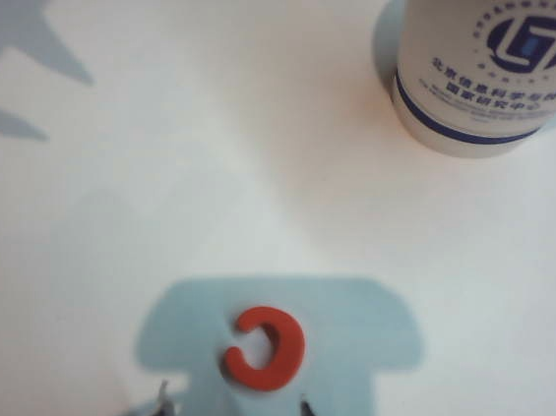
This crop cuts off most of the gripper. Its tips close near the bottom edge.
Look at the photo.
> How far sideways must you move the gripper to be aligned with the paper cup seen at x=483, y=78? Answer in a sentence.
The side offset from the fingertips to the paper cup seen at x=483, y=78 works out to 2.4 inches right.
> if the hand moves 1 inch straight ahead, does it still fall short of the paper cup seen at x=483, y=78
yep
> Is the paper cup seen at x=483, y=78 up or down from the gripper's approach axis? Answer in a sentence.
In the gripper's frame, the vertical direction toward the paper cup seen at x=483, y=78 is up.
